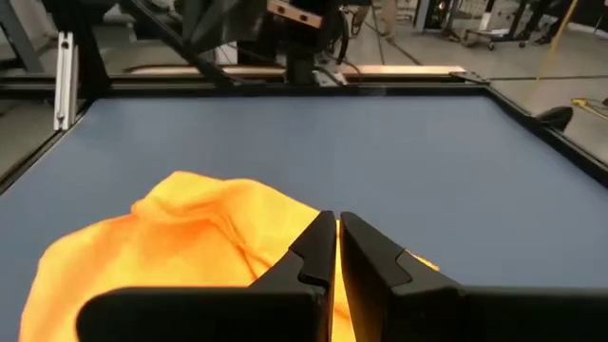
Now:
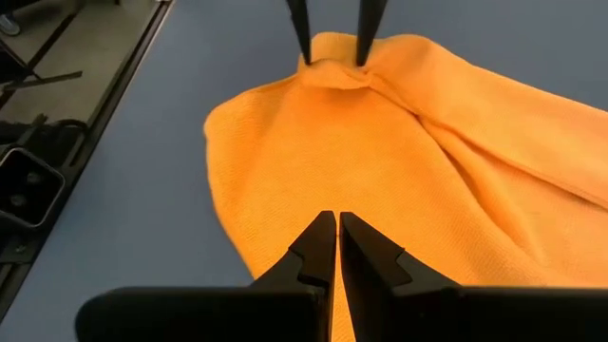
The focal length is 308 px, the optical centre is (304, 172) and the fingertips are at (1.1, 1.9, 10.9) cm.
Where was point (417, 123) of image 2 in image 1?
[240, 254]
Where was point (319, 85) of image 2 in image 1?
[165, 217]
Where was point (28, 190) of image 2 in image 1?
out of view
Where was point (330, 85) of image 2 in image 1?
[173, 217]
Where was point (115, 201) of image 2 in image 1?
out of view
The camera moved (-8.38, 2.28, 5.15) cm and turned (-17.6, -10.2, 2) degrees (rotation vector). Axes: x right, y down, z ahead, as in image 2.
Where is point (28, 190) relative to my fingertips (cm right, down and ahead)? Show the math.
Match in image 1: out of view, so can't triangulate
Depth ≈ 22.2 cm
Right of the camera ≈ -20.2 cm
Down from the camera ≈ 1.3 cm
Offset = (right, down, depth) - fingertips = (-20.2, 1.3, 22.2) - (1.1, 1.9, 10.9) = (-21.3, -0.6, 11.3) cm
Between the fingers? no
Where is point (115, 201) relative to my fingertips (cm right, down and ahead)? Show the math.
Match in image 1: out of view, so can't triangulate
Depth ≈ 23.8 cm
Right of the camera ≈ -14.8 cm
Down from the camera ≈ 2.3 cm
Offset = (right, down, depth) - fingertips = (-14.8, 2.3, 23.8) - (1.1, 1.9, 10.9) = (-15.9, 0.4, 12.9) cm
Between the fingers? no
